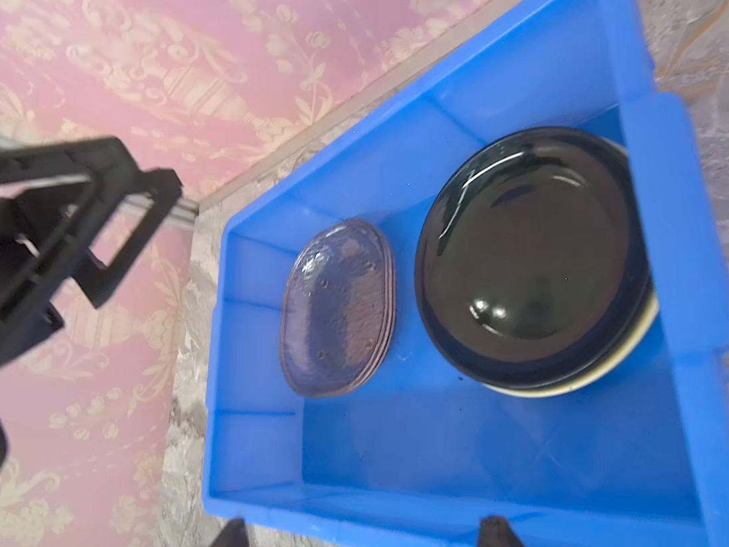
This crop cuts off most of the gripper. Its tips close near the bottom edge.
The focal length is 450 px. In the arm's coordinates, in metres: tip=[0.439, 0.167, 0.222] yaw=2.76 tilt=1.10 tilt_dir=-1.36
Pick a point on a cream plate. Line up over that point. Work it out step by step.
Cream plate: pixel (627, 340)
Where the gripper would land: (659, 498)
Gap right in the image ≈ 0.008 m, ignoring height (the point only appears left of the landing spot because of the viewpoint)
Gap up in the image ≈ 0.068 m
Image right, in the arm's axes = (cos(yaw), sin(yaw)) = (cos(2.76), sin(2.76)) = (-0.928, 0.372)
Image up, in the arm's axes = (-sin(yaw), cos(yaw)) = (-0.372, -0.928)
Move = gap right × image right + gap up × image up = 0.008 × (-0.928, 0.372) + 0.068 × (-0.372, -0.928) = (-0.033, -0.060) m
Target = tip + move = (0.439, 0.167) + (-0.033, -0.060) = (0.406, 0.107) m
Length of the move = √((-0.033)² + (-0.060)²) = 0.068 m
Lined up before the move (within 0.02 m)? 0.068 ≥ 0.02, so no
